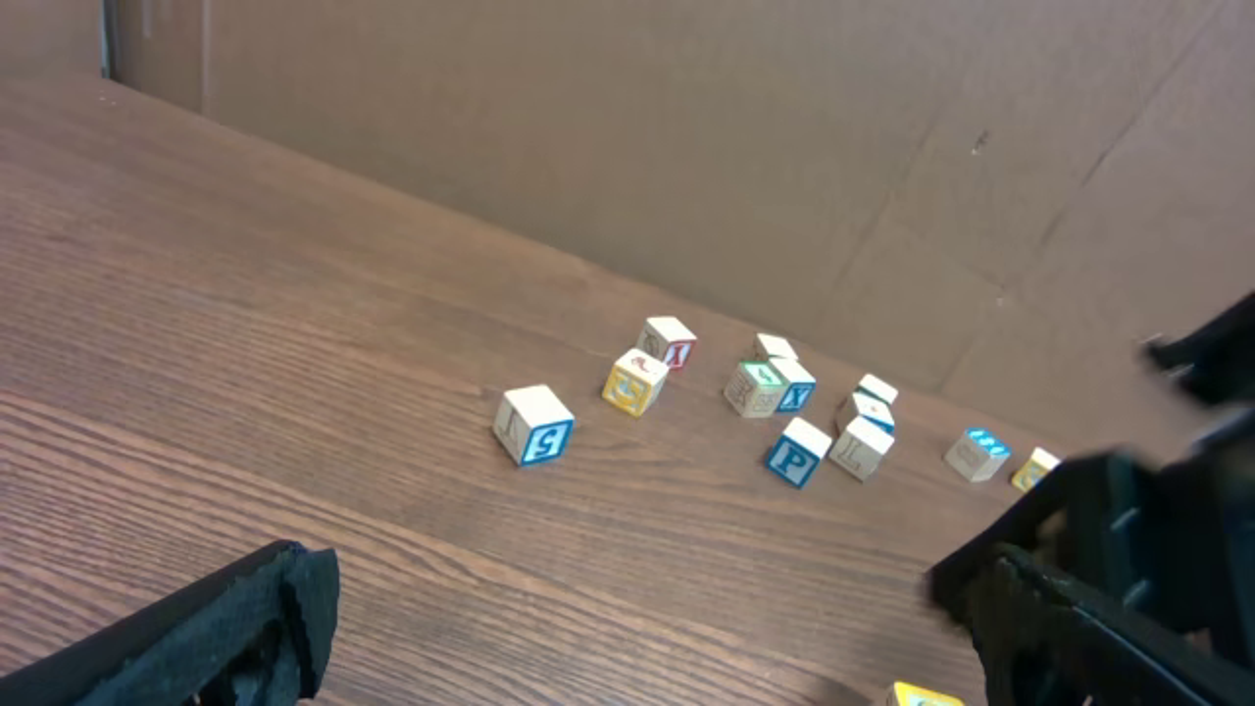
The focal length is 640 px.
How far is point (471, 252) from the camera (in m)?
0.55
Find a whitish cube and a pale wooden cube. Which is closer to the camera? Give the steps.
Whitish cube: at (795, 457), depth ≈ 42.3 cm
Pale wooden cube: at (534, 424), depth ≈ 34.0 cm
Compare the depths: 34.0 < 42.3
Answer: pale wooden cube
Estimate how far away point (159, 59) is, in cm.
60.5
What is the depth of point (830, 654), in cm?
31.9
